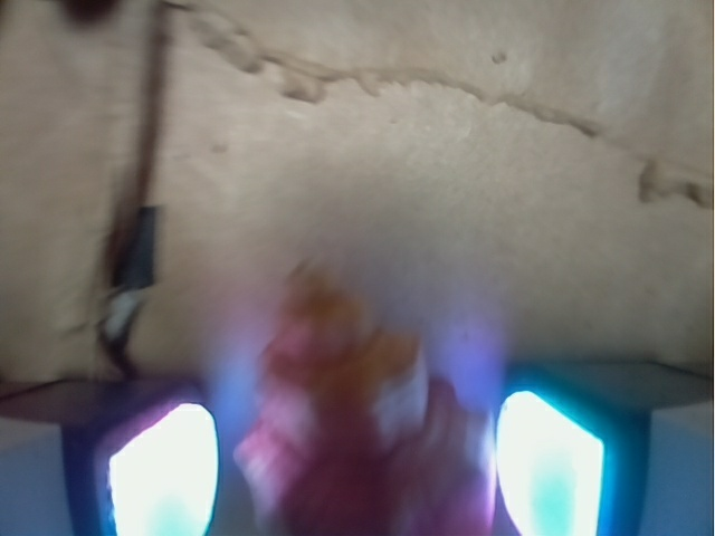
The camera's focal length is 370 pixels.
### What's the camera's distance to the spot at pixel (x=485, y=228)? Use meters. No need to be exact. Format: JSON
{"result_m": 0.07}

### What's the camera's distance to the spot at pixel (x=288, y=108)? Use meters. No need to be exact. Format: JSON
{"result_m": 0.07}

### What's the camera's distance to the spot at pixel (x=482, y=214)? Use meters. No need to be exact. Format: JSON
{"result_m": 0.07}

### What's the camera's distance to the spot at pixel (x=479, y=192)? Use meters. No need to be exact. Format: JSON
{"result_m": 0.07}

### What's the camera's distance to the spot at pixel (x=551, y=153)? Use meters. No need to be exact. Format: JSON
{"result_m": 0.07}

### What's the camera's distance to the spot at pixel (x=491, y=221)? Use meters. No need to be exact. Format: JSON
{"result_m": 0.07}

